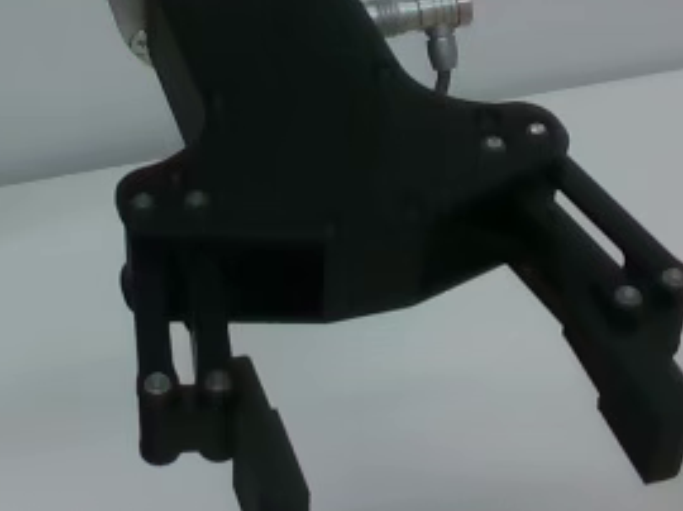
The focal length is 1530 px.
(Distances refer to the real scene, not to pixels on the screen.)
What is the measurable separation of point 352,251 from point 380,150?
0.024 metres

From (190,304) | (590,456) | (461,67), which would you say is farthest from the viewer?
(461,67)

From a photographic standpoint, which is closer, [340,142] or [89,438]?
[340,142]

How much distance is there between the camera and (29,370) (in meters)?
0.626

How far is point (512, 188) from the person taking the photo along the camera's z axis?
1.108ft

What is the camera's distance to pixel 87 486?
54.5 centimetres

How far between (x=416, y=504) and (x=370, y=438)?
4.4cm

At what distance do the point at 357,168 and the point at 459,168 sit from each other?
0.072 ft

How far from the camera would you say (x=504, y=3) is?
2.719 feet

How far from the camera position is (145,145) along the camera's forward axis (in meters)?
0.831

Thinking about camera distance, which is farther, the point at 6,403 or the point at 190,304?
the point at 6,403

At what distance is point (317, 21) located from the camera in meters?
0.344

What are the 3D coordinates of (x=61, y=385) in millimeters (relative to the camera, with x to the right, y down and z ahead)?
(-112, 53, 612)

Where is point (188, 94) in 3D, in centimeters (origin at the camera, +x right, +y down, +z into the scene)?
(-3.4, -3.6, 33.7)

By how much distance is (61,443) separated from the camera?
1.880ft

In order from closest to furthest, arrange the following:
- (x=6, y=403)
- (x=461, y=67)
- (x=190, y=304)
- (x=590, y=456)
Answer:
1. (x=190, y=304)
2. (x=590, y=456)
3. (x=6, y=403)
4. (x=461, y=67)

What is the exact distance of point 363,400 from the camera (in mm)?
580

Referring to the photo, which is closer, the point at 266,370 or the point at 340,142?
the point at 340,142

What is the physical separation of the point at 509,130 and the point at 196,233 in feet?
0.243

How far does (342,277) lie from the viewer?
32.4 centimetres

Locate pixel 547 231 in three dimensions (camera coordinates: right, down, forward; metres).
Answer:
(0.044, -0.005, 0.339)

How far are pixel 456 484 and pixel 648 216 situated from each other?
0.215 m

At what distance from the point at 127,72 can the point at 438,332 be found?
0.275 meters
